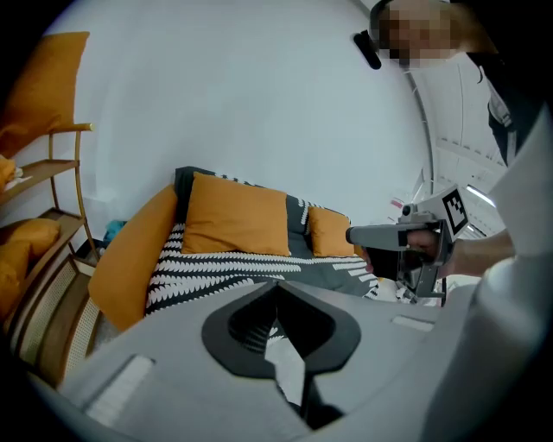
Give me the depth of the surface at (x=328, y=261). I need it in cm. Return JSON.

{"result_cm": 85.2}

From the camera's point of view, is the striped blanket at (x=224, y=269) or the surface at (x=314, y=137) farther away? Return JSON.

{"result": "surface at (x=314, y=137)"}

